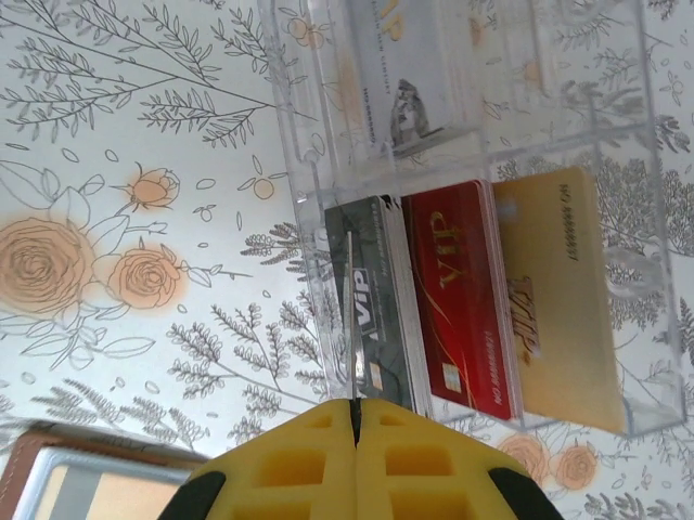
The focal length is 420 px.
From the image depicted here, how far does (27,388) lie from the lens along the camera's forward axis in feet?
0.569

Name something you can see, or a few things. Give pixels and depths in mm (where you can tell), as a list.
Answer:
- thin credit card [352,314]
- pale card [407,88]: 152 mm
- dark grey card [380,298]: 166 mm
- red card [461,294]: 155 mm
- gold card [553,294]: 141 mm
- clear tray [298,163]

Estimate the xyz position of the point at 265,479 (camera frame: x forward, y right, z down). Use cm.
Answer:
(6.5, -1.3, 3.4)

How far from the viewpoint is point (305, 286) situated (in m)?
0.203

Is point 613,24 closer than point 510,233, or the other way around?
point 510,233

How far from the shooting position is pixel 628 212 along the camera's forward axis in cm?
25.4

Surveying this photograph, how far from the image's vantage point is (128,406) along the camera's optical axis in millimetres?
184

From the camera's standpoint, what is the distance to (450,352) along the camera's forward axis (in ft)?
0.546

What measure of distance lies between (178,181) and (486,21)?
0.180 metres

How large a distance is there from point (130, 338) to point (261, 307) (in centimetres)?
5.8

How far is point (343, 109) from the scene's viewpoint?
0.205 meters

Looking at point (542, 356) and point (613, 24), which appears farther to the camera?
point (613, 24)

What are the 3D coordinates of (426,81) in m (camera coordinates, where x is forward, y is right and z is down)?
(0.143, 0.026, -0.060)

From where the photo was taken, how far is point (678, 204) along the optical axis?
26.4 centimetres

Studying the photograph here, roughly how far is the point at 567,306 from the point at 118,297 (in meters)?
0.177

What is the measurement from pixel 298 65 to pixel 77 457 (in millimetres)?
195

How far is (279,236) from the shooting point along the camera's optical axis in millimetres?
199
